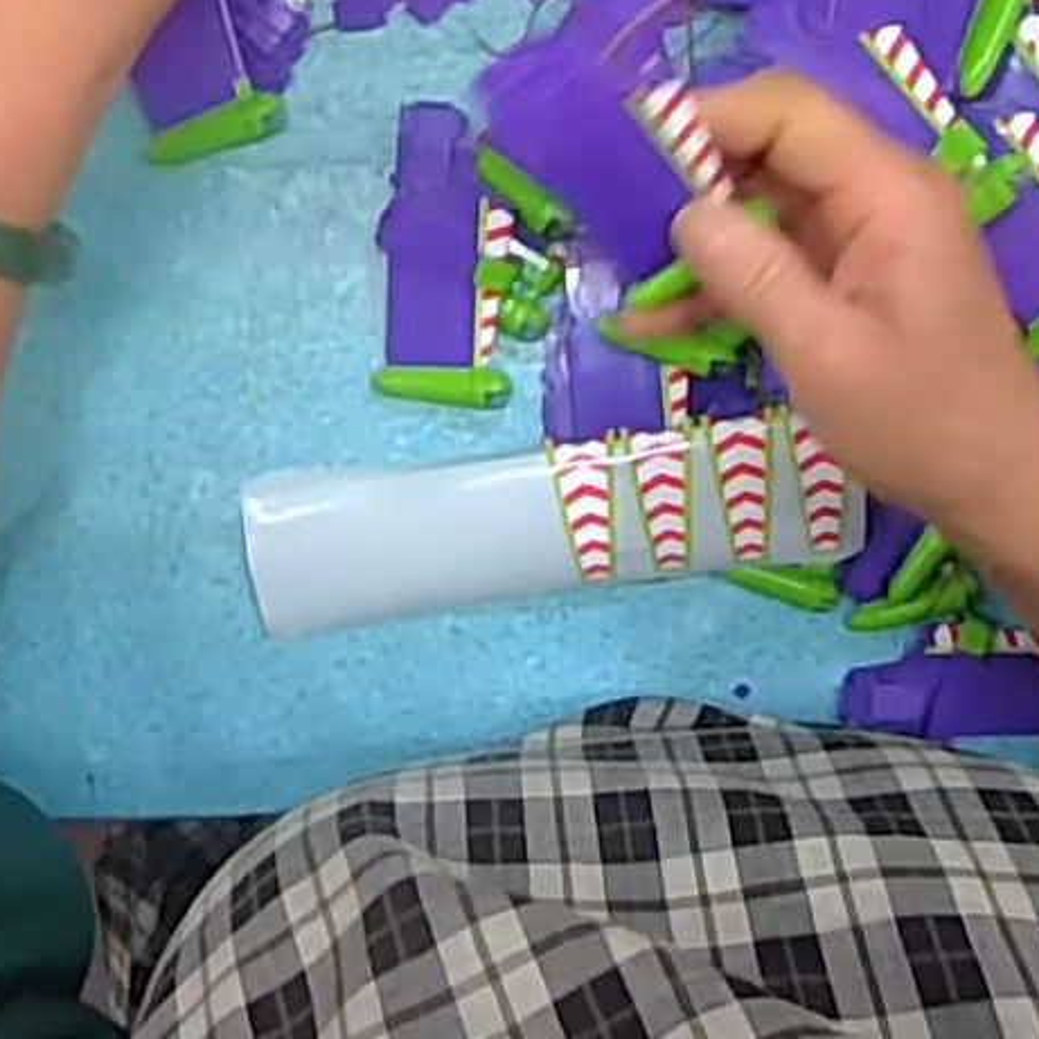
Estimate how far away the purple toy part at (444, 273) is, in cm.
41.4
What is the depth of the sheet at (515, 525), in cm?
42.3
